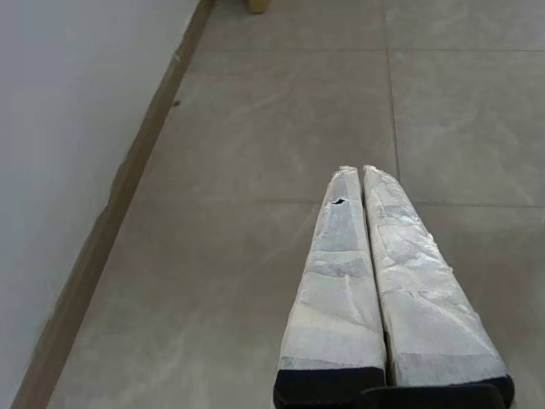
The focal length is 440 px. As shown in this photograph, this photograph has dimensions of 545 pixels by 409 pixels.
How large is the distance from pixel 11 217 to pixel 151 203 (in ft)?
1.106

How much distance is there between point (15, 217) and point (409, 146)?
31.89 inches

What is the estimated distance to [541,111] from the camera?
1071mm

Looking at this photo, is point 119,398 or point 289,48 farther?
point 289,48

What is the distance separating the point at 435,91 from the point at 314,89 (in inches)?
13.20

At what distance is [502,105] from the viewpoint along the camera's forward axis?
109.7cm

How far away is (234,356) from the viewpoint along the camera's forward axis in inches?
29.86

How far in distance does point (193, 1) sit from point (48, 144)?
866 mm

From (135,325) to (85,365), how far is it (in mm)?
100

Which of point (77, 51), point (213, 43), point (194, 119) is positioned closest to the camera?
point (77, 51)

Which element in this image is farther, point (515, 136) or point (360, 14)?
point (360, 14)

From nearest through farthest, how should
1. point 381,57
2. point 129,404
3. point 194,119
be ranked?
point 129,404 < point 194,119 < point 381,57

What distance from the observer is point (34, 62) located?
72.5cm

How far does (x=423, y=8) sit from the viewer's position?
4.758 ft

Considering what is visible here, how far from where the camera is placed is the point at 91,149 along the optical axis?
0.889m

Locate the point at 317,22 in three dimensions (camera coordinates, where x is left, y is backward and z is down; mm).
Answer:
(-152, -1449, -610)

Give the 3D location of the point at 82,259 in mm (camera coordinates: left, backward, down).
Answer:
(352, -857, 103)

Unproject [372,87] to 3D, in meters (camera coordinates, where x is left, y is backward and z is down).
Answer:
(-0.282, -1.199, -0.329)

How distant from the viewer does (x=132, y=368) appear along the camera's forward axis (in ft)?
2.521

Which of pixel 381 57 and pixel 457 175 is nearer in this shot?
pixel 457 175

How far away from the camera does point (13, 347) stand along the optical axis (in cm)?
69.9

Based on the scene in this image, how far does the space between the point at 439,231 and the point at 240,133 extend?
550 mm

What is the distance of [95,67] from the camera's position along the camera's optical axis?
35.08 inches
